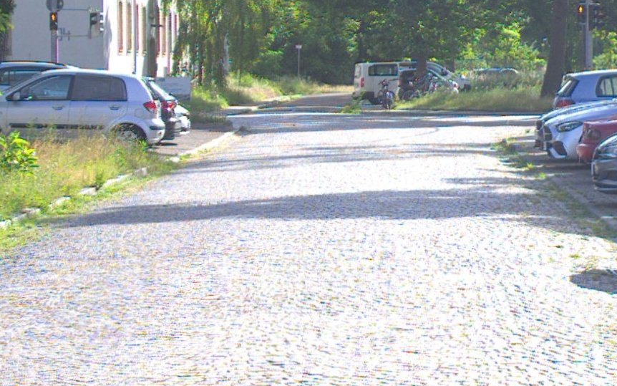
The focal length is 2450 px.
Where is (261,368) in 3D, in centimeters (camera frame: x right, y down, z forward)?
(-24, 88, 1245)

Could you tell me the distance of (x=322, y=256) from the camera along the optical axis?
19513mm

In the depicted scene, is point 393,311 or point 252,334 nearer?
point 252,334

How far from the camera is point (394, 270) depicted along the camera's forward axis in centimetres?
1873

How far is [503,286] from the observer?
57.2 ft

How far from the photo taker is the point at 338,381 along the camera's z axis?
1169 cm

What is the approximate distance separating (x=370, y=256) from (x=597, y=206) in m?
8.30

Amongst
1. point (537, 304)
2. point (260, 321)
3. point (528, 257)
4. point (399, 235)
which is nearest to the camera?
point (260, 321)

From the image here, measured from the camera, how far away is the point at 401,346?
1342cm

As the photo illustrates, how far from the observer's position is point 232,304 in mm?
15815

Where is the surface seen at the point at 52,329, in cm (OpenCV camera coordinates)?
(-152, 80, 1466)

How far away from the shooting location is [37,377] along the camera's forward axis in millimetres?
12160

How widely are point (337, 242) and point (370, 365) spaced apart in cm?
856

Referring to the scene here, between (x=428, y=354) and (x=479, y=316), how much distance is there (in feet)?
7.73

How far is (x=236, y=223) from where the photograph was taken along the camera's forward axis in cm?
2371

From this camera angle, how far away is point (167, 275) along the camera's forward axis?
18.0m

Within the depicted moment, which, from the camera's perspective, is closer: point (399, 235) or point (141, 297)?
point (141, 297)

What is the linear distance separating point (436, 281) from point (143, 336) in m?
4.09

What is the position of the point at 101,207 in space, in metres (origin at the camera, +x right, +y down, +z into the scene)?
(-2.29, 0.16, 27.22)

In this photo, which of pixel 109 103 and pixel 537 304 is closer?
pixel 537 304

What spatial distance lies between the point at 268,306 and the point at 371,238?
5784 millimetres

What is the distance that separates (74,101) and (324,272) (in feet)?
79.8

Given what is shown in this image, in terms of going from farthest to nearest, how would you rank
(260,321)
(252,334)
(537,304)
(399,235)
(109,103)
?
1. (109,103)
2. (399,235)
3. (537,304)
4. (260,321)
5. (252,334)
